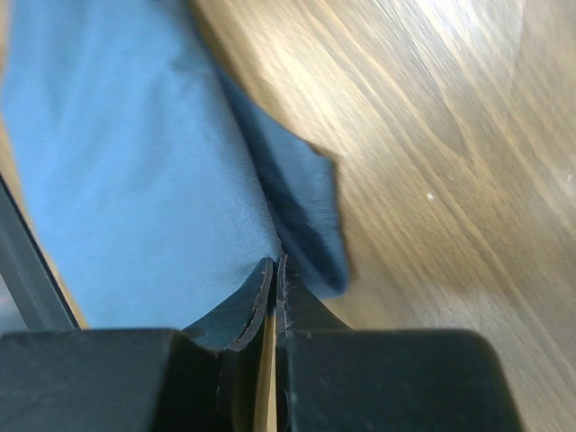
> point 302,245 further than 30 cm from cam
no
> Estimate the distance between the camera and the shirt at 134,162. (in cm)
21.0
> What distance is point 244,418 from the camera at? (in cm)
6.7
